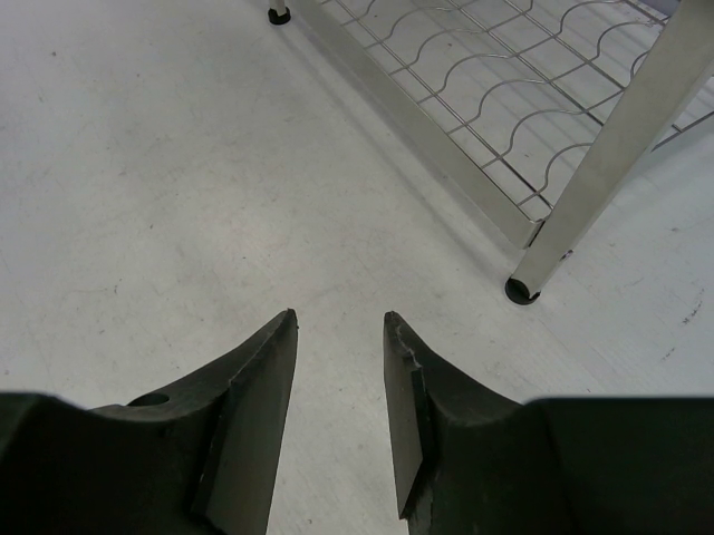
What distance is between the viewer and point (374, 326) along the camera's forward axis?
0.995 ft

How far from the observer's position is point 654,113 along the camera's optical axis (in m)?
0.164

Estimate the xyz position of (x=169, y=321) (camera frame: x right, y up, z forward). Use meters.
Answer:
(-0.135, -0.034, 0.312)

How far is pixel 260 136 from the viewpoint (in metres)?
0.389

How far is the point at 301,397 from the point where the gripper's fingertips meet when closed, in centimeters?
15.1

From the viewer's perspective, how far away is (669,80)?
15.3 centimetres

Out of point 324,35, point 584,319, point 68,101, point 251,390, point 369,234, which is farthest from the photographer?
point 68,101

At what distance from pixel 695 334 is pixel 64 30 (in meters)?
0.655

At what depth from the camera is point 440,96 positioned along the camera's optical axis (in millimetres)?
398

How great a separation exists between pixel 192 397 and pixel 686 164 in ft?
1.389

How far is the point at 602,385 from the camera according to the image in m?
0.278

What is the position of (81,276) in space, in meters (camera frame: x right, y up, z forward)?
(-0.211, -0.002, 0.331)

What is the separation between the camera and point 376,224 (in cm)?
34.1

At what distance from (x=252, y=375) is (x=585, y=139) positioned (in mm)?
375

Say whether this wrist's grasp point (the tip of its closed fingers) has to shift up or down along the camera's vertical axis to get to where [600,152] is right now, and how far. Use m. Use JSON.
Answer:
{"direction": "up", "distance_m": 0.071}

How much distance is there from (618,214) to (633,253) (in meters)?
0.035

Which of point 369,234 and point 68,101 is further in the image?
point 68,101

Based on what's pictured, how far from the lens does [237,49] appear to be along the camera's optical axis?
445 millimetres

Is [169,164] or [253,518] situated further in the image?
[169,164]

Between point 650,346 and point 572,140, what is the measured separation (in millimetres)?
180

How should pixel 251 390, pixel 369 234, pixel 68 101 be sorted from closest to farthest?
pixel 251 390 < pixel 369 234 < pixel 68 101

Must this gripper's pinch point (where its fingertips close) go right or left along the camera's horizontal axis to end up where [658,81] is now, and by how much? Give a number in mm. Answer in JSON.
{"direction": "right", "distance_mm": 115}

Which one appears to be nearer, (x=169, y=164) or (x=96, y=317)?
(x=96, y=317)

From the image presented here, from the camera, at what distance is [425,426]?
2.60 inches

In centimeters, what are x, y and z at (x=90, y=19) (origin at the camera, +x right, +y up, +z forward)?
(-29.7, 28.4, 48.1)

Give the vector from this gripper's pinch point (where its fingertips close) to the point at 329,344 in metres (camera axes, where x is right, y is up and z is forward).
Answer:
(-0.013, -0.032, 0.150)

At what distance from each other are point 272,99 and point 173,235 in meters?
0.162
